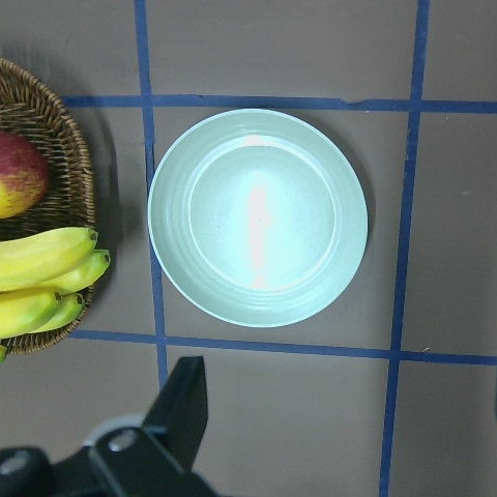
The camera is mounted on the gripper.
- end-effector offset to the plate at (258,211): 71 mm left, 12 mm up and 293 mm forward
